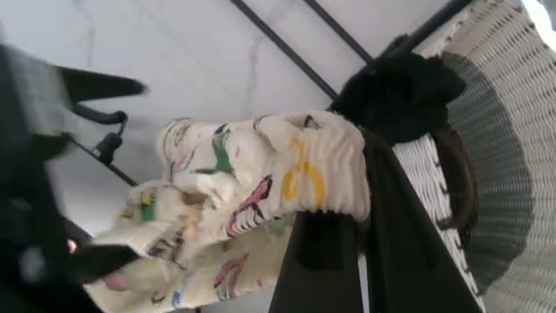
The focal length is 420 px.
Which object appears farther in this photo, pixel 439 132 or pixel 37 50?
pixel 37 50

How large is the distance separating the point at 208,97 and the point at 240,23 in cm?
20.3

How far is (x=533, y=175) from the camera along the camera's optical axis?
2.392 feet

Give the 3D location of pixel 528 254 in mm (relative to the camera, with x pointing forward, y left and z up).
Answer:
(688, -442, -174)

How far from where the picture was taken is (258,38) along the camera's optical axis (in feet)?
3.30

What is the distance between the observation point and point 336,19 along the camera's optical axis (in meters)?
1.05

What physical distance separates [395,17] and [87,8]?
749 mm

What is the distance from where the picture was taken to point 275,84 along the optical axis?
0.99 m

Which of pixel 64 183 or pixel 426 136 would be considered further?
pixel 64 183

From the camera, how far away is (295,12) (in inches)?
40.79

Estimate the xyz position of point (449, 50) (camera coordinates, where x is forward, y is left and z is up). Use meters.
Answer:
(0.741, -0.320, 0.198)

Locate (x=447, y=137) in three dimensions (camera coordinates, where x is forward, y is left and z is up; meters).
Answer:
(0.511, -0.218, 0.025)

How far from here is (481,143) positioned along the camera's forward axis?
0.84m

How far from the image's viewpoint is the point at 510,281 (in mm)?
674

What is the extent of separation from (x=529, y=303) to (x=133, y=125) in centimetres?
81.9

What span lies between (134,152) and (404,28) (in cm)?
75.0

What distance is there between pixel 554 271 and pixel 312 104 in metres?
0.61

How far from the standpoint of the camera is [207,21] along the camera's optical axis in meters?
0.99

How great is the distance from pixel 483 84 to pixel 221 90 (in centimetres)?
56.4

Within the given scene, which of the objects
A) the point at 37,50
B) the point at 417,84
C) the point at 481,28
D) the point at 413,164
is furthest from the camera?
the point at 37,50

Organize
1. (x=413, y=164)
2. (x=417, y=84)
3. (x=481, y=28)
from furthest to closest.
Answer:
(x=481, y=28), (x=413, y=164), (x=417, y=84)

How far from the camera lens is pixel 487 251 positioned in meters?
0.78

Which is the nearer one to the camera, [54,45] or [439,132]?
[439,132]
